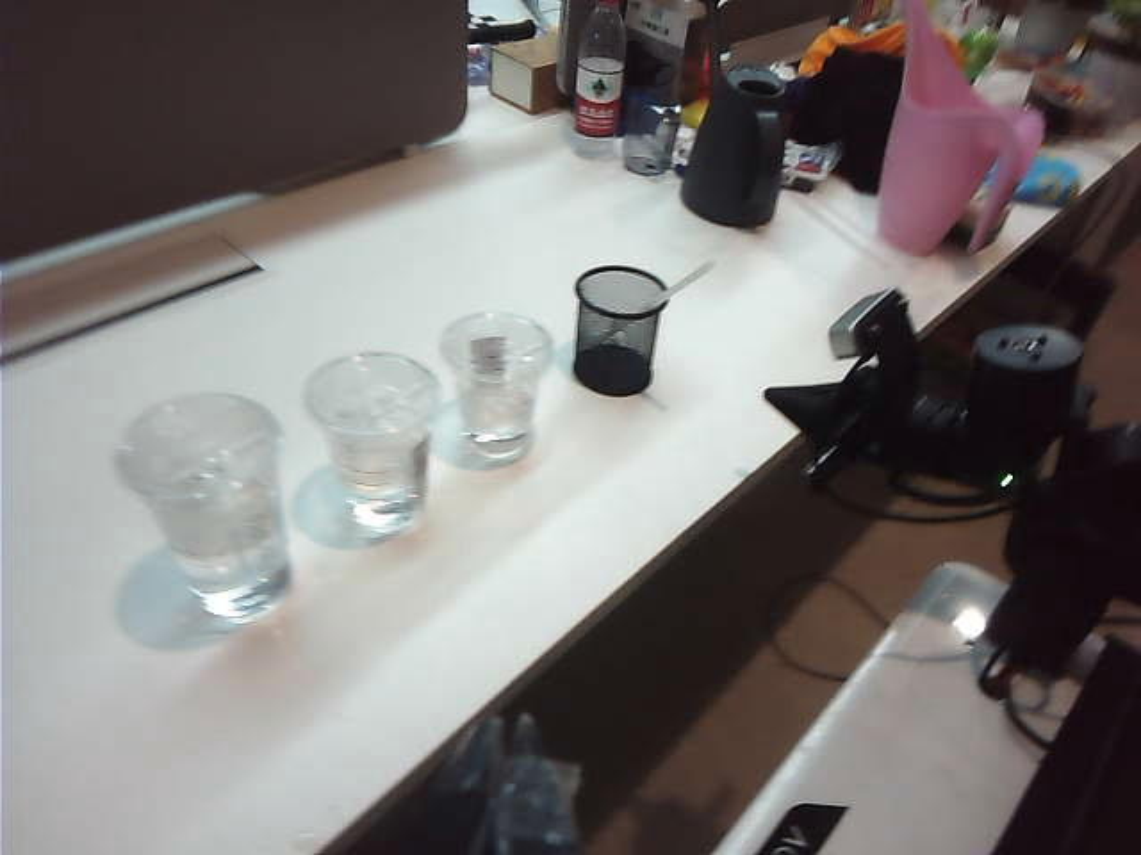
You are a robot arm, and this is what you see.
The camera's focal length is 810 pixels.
The distance between the lens and the black kettle is 103 cm.
The span of the black kettle from edge to edge is 11 cm.
Between the bottle and the pink pitcher, the one closer to the camera is the pink pitcher.
